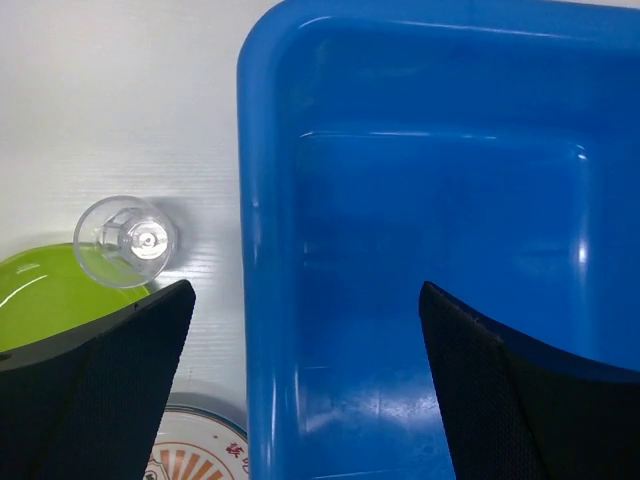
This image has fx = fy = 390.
Is the distance from the camera to the cup at pixel <126, 241> smaller than the distance from the camera to the surface at <593, 436>? True or false?
Answer: False
What depth would a depth sensor at the camera report for the surface at <324, 15>? Tell me briefly.
Answer: About 20.9 cm.
Is it the orange plate at pixel <201, 451> or the surface at <548, 399> that's farther from the camera? Answer in a sentence.
Answer: The orange plate at pixel <201, 451> is further away.
What distance is the surface at <511, 144> from the camera at? Tell me briefly.
Answer: Roughly 38.4 cm.
What's the depth to the surface at <457, 44>? Answer in a sentence.
Answer: It's roughly 23.6 cm from the lens.
Give an estimate of the distance between the cup at pixel <126, 241> and the orange plate at pixel <201, 451>. Tell me briefly.
Answer: approx 19.4 cm
